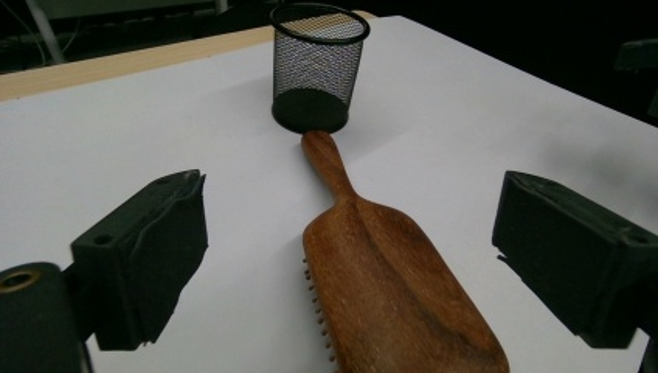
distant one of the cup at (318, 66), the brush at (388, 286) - the cup
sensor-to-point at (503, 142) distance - 14.9 in
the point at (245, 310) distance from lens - 8.2 in
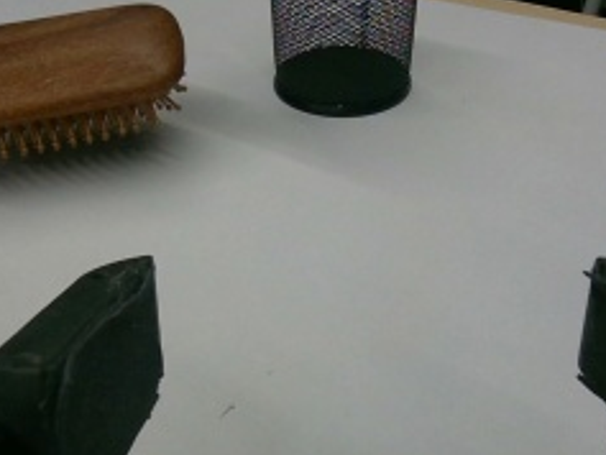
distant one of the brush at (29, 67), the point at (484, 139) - the point at (484, 139)
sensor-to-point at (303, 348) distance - 7.6 in
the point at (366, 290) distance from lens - 8.4 in
